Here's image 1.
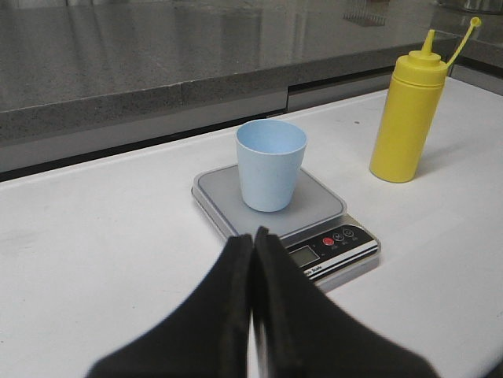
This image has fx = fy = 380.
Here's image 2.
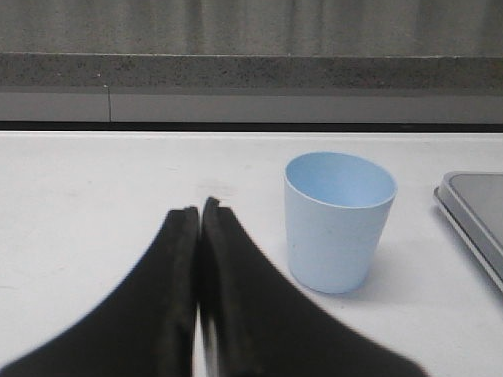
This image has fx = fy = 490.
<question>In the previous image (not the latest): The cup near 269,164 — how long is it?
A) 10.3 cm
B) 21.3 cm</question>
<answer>A) 10.3 cm</answer>
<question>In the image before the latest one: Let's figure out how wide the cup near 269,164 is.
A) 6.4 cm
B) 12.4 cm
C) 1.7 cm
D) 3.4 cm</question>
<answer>A) 6.4 cm</answer>
